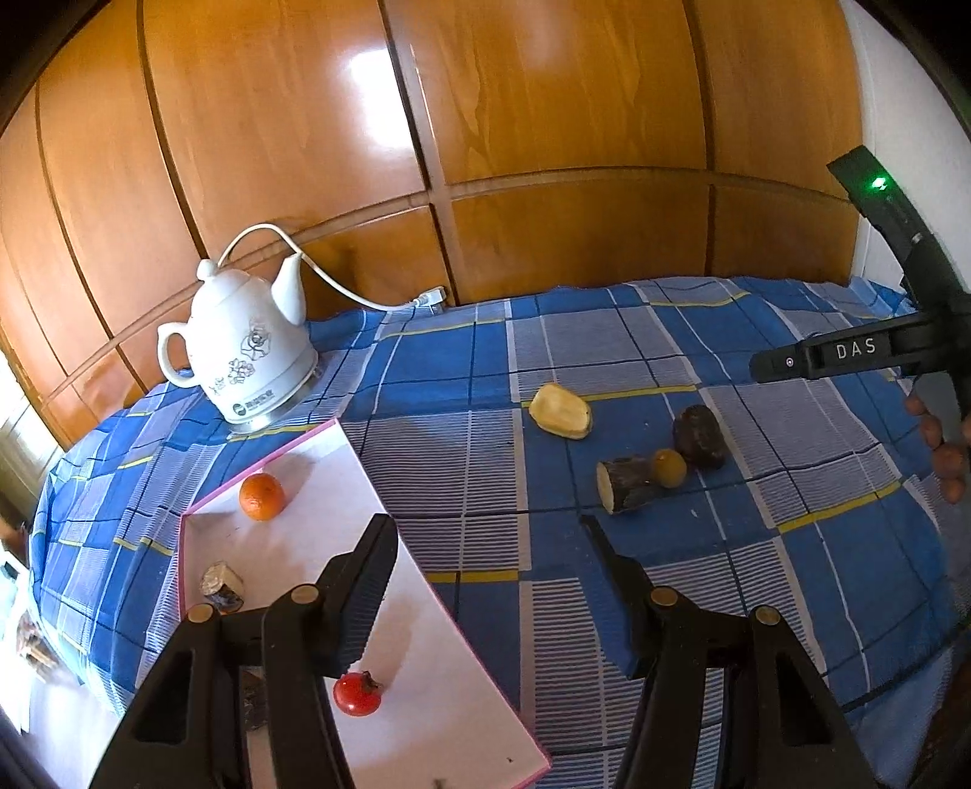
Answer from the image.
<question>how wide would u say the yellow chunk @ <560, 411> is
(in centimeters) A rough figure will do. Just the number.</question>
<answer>5</answer>
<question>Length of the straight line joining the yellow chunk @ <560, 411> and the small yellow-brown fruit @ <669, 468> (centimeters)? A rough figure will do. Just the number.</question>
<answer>9</answer>
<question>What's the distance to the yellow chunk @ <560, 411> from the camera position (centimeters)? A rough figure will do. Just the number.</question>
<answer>28</answer>
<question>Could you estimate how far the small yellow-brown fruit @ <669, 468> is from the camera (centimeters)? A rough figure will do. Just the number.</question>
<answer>23</answer>
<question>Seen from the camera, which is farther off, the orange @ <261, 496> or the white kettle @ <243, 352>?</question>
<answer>white kettle</answer>
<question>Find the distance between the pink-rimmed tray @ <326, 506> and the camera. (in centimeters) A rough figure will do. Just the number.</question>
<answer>27</answer>
